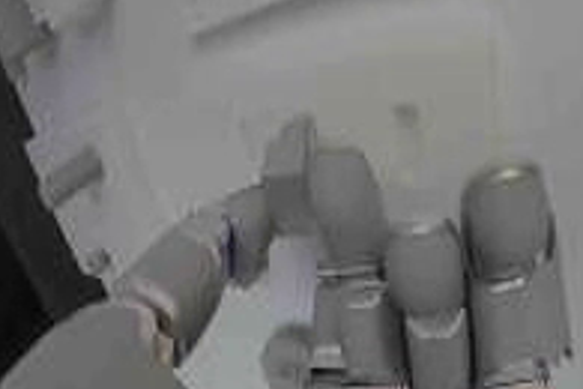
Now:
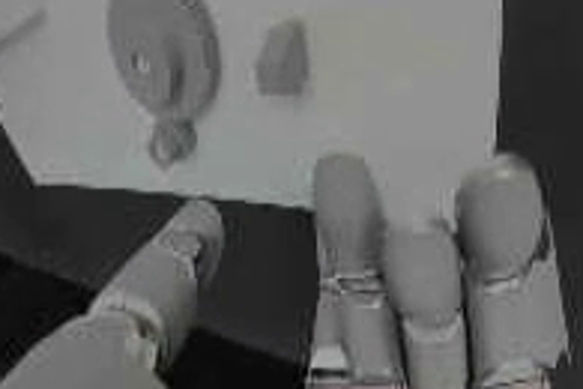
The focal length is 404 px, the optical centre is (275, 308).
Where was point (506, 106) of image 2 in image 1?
out of view
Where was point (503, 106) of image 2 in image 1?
out of view
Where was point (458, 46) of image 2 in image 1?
out of view
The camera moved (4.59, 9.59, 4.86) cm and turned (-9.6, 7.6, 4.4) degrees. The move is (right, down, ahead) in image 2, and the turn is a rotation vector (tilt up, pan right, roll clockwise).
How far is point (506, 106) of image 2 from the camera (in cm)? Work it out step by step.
Match in image 1: out of view, so can't triangulate
Estimated depth ≈ 13.0 cm
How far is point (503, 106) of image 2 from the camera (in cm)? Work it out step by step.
Match in image 1: out of view, so can't triangulate
Estimated depth ≈ 13.1 cm
